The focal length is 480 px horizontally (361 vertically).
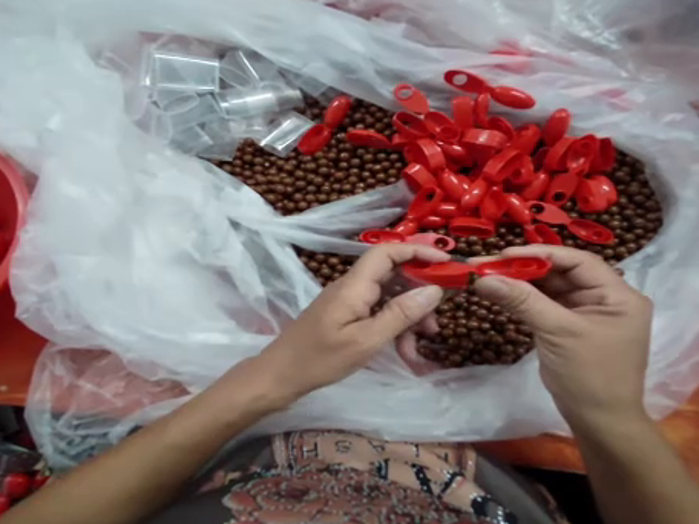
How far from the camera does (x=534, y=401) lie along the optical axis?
13.04 inches

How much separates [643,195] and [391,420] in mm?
329

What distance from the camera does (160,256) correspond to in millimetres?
344

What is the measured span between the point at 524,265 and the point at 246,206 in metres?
0.23

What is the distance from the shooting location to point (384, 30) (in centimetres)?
40.0

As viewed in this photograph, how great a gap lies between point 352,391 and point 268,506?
0.14m

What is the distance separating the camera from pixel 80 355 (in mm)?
401

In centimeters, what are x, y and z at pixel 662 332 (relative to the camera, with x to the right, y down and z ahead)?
(23.4, 6.9, 36.8)

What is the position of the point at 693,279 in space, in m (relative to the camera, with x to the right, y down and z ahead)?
(0.260, 0.017, 0.374)

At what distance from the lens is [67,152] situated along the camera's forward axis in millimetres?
291

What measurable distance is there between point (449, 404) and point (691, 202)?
0.28 meters

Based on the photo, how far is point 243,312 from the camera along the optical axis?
372mm

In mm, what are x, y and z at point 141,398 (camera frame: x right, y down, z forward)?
(-163, 140, 370)

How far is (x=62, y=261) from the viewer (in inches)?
11.84

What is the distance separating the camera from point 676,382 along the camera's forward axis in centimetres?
37.6

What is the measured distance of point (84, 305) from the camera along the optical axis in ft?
0.99
